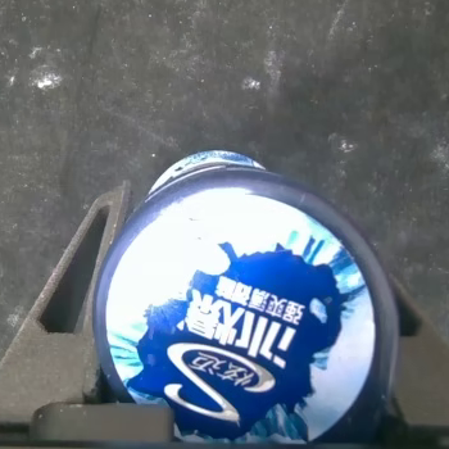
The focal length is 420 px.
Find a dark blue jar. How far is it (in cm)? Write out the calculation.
Position in the image: (248, 316)
Opposite edges: (97, 294), (393, 298)
Apparent size = √((393 − 97)² + (298 − 294)²) = 296 px
True size ≈ 4.6 cm
Depth = focal length × true size ÷ apparent size = 420 × 4.6 ÷ 296 = 6.5 cm
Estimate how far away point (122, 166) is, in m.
0.140
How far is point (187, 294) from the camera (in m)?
0.065
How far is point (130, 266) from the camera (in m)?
0.065
